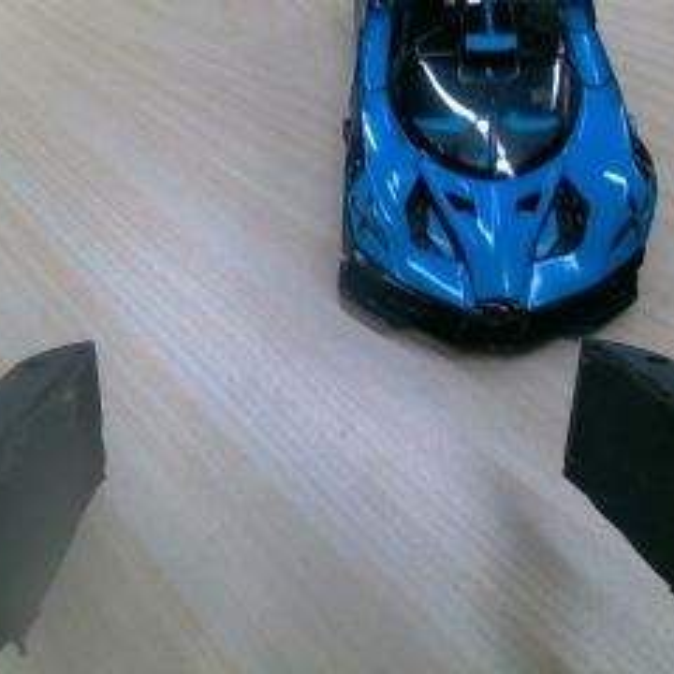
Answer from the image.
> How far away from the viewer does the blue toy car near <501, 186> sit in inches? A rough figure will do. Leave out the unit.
5
